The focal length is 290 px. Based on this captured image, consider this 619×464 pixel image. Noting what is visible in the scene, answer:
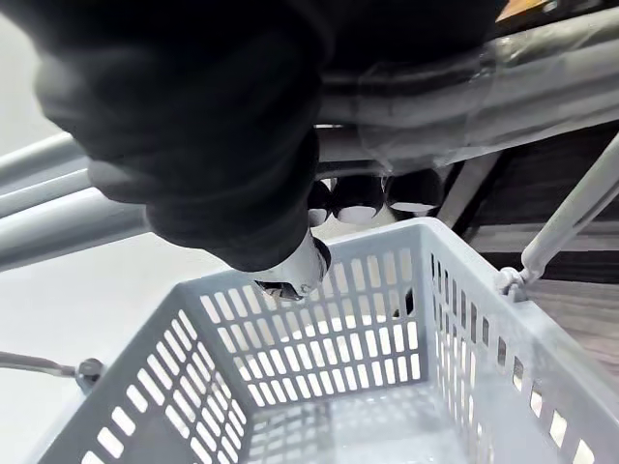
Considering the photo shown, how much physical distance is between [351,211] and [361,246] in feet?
0.52

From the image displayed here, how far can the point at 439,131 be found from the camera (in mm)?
85

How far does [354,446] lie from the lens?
0.972 feet

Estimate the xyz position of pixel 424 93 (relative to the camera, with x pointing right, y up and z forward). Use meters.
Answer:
(0.033, 0.040, 0.077)

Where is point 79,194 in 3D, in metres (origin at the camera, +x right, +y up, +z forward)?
(-0.097, 0.021, 0.127)

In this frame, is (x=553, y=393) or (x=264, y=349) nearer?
(x=553, y=393)

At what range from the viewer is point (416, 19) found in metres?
0.06

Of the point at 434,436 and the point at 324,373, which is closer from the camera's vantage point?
the point at 434,436

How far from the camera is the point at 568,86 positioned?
0.07 metres

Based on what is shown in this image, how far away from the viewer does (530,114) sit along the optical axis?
79 millimetres

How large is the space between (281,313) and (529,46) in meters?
0.28

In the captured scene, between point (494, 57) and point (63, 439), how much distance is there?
0.26 meters

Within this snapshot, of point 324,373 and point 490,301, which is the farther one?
point 324,373

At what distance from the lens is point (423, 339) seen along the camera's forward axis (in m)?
0.31

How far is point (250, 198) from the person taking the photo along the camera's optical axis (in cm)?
6.8

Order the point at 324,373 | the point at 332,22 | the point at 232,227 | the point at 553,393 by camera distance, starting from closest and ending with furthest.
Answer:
the point at 332,22 → the point at 232,227 → the point at 553,393 → the point at 324,373

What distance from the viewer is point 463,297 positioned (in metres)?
0.19

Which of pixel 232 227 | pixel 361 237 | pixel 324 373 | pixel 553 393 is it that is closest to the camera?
pixel 232 227

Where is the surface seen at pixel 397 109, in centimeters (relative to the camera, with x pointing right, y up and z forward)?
(2.7, 3.7, 8.1)

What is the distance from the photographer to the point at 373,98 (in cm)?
8.0

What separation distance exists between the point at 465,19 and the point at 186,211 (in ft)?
0.25

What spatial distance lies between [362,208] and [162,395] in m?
0.24

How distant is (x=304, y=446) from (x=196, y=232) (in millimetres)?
324
